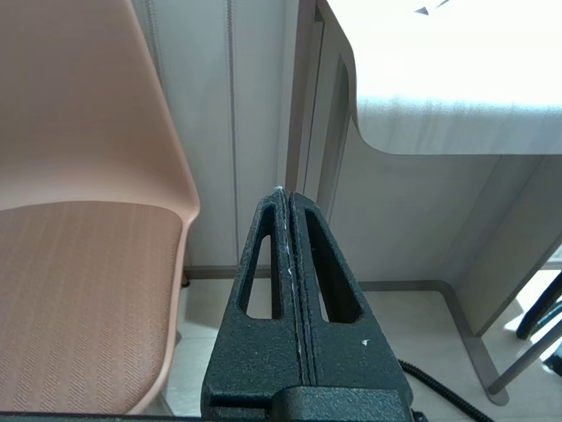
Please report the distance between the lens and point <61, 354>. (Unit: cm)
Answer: I'd estimate 37.4 centimeters.
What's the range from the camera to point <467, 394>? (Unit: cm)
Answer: Depth: 84.1 centimeters.
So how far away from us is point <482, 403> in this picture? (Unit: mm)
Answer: Its depth is about 849 millimeters.
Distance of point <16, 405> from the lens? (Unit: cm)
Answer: 34.1 centimeters from the camera.
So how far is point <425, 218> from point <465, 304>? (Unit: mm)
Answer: About 292 millimeters apart.
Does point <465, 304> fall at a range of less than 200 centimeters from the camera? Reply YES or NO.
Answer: YES
